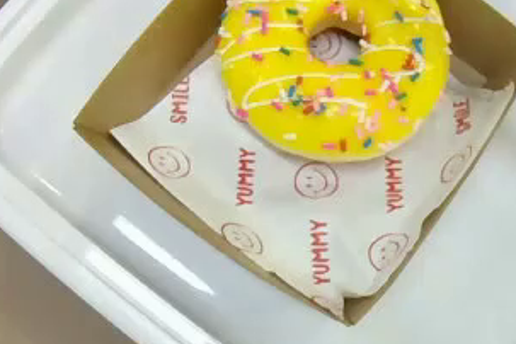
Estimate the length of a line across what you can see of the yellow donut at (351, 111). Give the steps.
Physical size ≈ 9.1 cm
Edges: (217, 51), (448, 51)
Size in pixels = 448 - 217 = 231 px
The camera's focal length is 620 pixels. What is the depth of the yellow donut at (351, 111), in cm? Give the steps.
Depth = focal length × physical size / size in pixels = 620 × 9.1 / 231 = 24.4 cm
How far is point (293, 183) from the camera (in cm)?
24.5
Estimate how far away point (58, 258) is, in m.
0.22
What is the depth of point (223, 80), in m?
0.23
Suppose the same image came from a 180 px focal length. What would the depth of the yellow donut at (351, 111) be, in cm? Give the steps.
Depth = focal length × physical size / size in pixels = 180 × 9.1 / 231 = 7.1 cm
